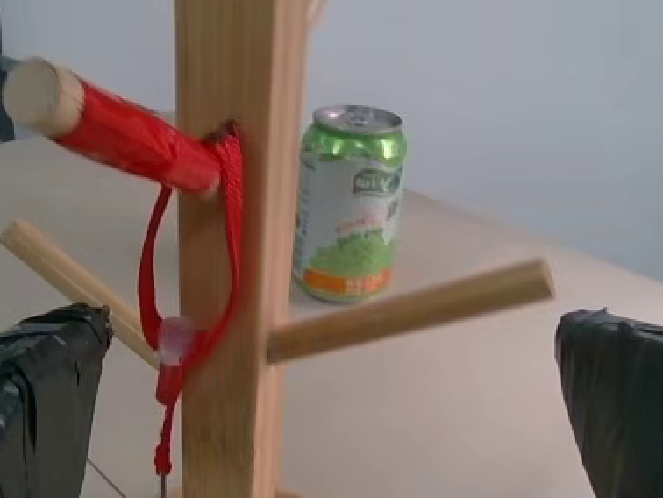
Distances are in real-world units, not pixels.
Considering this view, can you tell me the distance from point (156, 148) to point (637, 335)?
73 mm

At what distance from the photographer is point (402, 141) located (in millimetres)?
434

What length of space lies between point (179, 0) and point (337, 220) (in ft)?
0.993

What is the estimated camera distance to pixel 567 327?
103 millimetres

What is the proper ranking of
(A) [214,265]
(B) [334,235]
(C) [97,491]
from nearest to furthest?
(A) [214,265], (C) [97,491], (B) [334,235]

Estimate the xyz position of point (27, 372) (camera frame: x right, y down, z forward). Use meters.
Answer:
(-0.032, 0.013, 0.070)

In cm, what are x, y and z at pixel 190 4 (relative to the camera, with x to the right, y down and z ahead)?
(-2.7, -4.7, 13.2)

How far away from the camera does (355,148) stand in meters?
0.420

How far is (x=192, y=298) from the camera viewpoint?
0.148 metres

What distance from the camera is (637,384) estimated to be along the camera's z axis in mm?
84

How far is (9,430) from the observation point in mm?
63

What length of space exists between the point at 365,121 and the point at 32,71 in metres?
0.365

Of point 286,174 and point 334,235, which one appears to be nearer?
point 286,174

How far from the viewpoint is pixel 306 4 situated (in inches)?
5.48

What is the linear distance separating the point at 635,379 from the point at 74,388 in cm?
6.9

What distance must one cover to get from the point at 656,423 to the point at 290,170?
9.0 centimetres

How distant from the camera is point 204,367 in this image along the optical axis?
0.154 m

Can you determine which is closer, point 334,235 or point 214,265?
point 214,265

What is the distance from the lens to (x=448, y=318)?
141 millimetres

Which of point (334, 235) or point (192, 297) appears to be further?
point (334, 235)

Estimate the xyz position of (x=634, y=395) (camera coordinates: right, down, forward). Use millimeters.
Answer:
(35, 17, 84)

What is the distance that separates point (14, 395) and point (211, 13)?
0.290ft

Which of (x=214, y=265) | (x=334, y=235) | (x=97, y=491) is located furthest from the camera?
(x=334, y=235)
